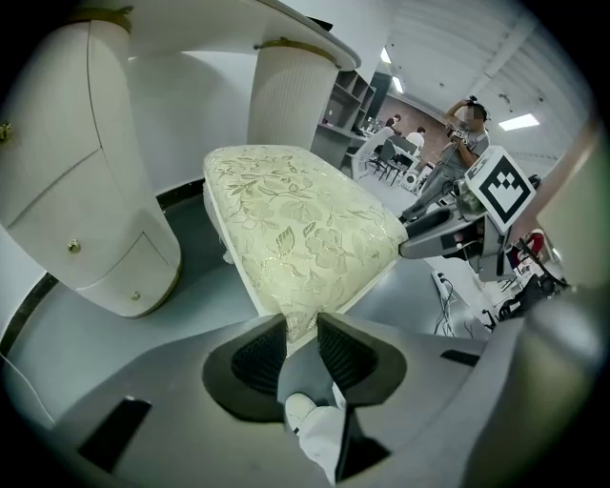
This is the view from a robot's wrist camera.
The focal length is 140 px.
Now determine: the surface at (403, 303) or the surface at (434, 274), which is farther from the camera?
A) the surface at (403, 303)
B) the surface at (434, 274)
B)
I'm trying to figure out if the surface at (199, 305) or the surface at (199, 249) is closer to the camera. Which?
A) the surface at (199, 305)
B) the surface at (199, 249)
A)
What's the z-distance of the surface at (215, 320) from the camera?
A) 83 cm
B) 178 cm
C) 39 cm
D) 381 cm
C)
What is the distance between the surface at (215, 320) and the surface at (199, 249), measured point to point?
A) 31 cm
B) 47 cm
A)
Camera distance of the surface at (313, 134)?
A) 52 cm
B) 33 cm
A)
The surface at (313, 134) to the surface at (193, 264), how far?
A) 35 cm
B) 72 cm
B)
